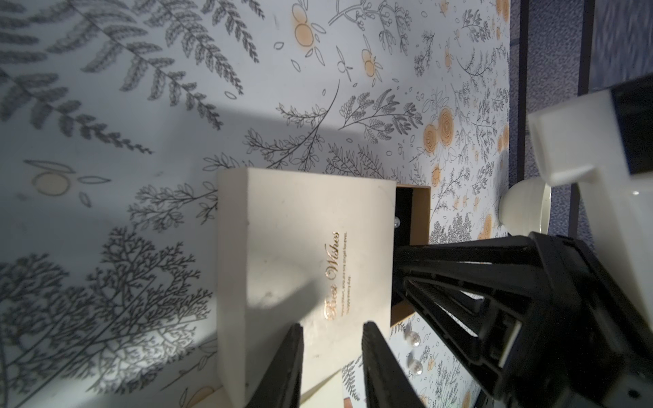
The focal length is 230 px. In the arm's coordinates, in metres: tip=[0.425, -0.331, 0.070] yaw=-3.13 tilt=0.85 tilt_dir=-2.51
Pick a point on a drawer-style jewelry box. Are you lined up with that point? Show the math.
Drawer-style jewelry box: pixel (304, 264)
Spot straight below the gripper: (315, 323)
Offset right in the image ≈ -0.007 m
Offset up in the image ≈ 0.026 m
Image right, in the arm's axes = (cos(yaw), sin(yaw)) = (cos(-3.13), sin(-3.13)) = (-1.000, -0.012)
Image up, in the arm's axes = (-sin(yaw), cos(yaw)) = (0.012, -1.000)
Move = offset right × image right + offset up × image up = -0.007 × (-1.000, -0.012) + 0.026 × (0.012, -1.000) = (0.007, -0.026) m
Goal = tip + move = (0.425, -0.331) + (0.007, -0.026) = (0.432, -0.357) m
Length of the move = √(0.007² + (-0.026)²) = 0.027 m
Lined up (within 0.02 m)? 0.027 ≥ 0.02, so no
